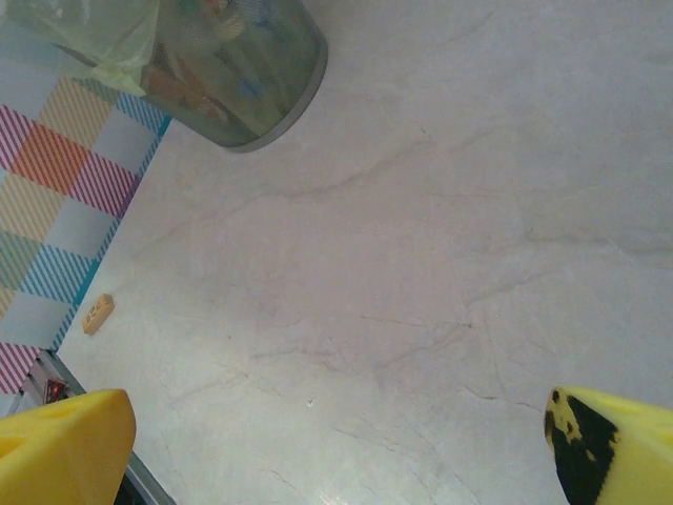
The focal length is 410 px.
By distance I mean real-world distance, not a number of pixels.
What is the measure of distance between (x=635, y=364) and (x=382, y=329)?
180mm

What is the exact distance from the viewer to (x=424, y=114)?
417 millimetres

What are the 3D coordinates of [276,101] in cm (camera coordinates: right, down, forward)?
(-6.7, -18.3, 49.6)

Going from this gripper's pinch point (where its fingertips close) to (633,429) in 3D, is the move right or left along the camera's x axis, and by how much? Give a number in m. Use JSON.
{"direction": "right", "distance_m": 0.049}

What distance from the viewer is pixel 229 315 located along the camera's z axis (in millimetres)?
477

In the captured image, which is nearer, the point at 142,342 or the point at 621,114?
the point at 621,114

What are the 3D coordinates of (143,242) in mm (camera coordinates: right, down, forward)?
(-295, -18, 645)

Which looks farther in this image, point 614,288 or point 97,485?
point 614,288

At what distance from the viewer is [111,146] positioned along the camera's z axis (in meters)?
0.73

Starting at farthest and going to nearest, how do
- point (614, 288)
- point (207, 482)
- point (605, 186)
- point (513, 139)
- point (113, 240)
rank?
point (113, 240)
point (207, 482)
point (513, 139)
point (605, 186)
point (614, 288)

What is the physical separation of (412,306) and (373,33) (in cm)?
35.1

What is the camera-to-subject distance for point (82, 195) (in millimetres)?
710

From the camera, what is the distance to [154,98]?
0.45m

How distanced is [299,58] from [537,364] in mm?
417

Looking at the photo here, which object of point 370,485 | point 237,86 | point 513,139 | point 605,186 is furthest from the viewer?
point 237,86

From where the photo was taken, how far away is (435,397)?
31.7 centimetres

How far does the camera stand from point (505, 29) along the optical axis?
1.301 ft

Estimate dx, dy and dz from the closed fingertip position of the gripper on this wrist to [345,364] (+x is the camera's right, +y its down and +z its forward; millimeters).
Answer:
(11, 64, 278)

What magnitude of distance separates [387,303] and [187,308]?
283 millimetres

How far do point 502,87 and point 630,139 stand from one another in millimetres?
120

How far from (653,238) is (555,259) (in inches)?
2.34

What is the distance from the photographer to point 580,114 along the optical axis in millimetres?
328

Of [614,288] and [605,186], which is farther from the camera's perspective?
[605,186]

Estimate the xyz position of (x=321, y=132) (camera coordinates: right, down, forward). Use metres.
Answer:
(-0.012, -0.147, 0.497)

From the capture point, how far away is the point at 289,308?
0.43 m

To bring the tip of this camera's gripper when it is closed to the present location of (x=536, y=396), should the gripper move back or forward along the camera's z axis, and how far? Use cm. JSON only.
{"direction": "forward", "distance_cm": 18.6}

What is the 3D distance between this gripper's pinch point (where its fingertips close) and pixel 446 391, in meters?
0.25
